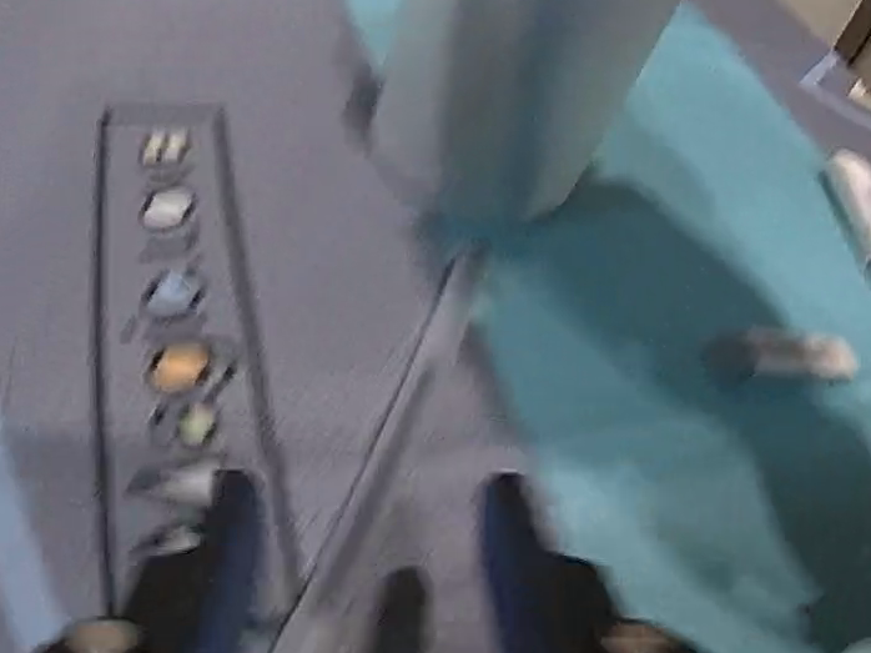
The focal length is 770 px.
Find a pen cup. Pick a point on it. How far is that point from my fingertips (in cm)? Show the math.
Where the fingertips would meet: at (379, 501), depth ≈ 13.1 cm
Pen cup: at (518, 53), depth ≈ 19.2 cm
Ahead = object depth - fingertip depth = 19.2 - 13.1 = 6.1 cm
Right of the fingertips ≈ 3.6 cm
Down from the fingertips ≈ -10.0 cm
Total distance = sqrt(ahead^2 + right^2 + down^2) = sqrt(6.1^2 + 3.6^2 + (-10.0)^2) = 12.3 cm
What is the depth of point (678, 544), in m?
0.176
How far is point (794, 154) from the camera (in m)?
0.349
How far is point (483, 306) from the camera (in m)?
0.214
